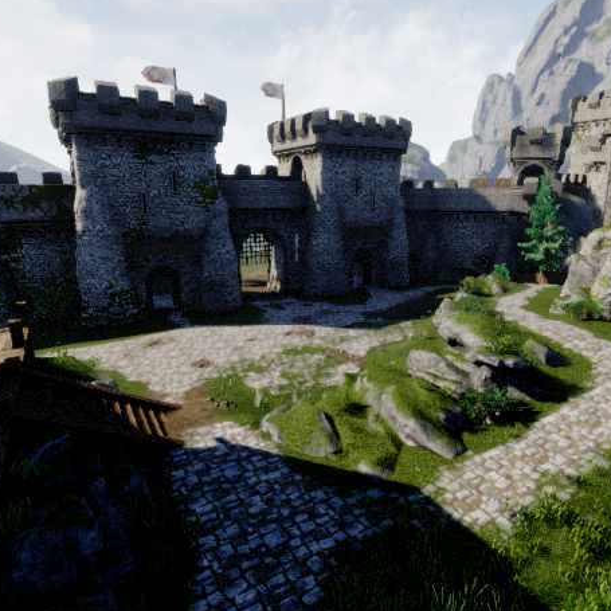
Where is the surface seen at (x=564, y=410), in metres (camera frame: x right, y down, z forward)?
(8.55, 3.43, 13.48)

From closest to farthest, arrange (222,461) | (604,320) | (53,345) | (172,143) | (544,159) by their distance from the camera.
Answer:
(222,461) → (604,320) → (53,345) → (172,143) → (544,159)

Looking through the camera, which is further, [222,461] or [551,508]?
[222,461]

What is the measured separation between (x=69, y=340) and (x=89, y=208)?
9.39m

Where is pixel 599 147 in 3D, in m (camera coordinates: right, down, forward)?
(38.15, -20.56, 51.64)

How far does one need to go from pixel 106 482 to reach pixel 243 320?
24970 mm

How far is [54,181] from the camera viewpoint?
122ft

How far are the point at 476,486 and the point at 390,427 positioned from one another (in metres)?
3.22

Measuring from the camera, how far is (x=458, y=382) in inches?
612

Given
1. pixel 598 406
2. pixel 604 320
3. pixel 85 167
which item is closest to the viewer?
pixel 598 406

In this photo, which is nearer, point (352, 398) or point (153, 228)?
point (352, 398)

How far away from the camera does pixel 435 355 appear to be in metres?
16.0

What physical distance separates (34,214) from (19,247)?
278 centimetres

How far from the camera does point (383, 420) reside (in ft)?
44.9

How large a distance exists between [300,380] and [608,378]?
13.7 m

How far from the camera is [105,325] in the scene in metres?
33.7

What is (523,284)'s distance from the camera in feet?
124

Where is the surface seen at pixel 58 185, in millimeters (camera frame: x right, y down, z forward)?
(-18176, -8973, 33625)

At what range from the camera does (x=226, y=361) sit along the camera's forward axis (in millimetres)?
25262

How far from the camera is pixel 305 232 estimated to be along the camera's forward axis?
4475cm

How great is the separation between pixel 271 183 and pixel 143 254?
46.3ft

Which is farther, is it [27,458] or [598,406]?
[598,406]

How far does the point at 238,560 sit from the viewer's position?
925 cm
